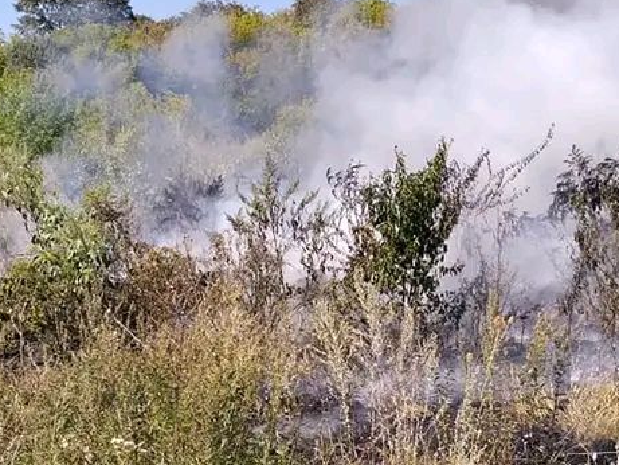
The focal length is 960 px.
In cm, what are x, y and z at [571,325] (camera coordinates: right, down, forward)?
(160, 57, 575)

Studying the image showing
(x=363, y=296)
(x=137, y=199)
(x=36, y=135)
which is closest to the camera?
(x=363, y=296)

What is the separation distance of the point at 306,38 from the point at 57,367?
1231cm

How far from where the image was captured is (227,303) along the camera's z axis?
5.86 m

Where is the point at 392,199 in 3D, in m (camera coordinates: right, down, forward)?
(0.51, -0.20, 5.78)

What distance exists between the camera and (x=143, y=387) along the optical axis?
3761 millimetres

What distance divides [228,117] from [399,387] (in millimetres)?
9500

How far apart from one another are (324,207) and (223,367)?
2.48 meters

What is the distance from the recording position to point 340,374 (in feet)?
11.7

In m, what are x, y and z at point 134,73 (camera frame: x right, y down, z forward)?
(-2.74, -2.53, 15.79)

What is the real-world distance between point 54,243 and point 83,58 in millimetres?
11391

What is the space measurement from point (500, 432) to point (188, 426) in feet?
3.98

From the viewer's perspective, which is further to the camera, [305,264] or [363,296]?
[305,264]

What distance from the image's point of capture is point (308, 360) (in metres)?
5.09

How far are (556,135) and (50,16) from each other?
2264 centimetres

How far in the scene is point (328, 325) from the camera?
3.68 meters

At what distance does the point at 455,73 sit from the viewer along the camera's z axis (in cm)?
1095

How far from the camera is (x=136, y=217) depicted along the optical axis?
780 centimetres

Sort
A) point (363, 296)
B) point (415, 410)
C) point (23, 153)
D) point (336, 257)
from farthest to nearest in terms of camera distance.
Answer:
point (23, 153)
point (336, 257)
point (363, 296)
point (415, 410)

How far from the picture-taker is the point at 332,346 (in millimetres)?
3650

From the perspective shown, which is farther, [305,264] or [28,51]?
[28,51]

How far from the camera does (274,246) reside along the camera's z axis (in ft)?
20.2

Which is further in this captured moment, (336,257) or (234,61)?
(234,61)
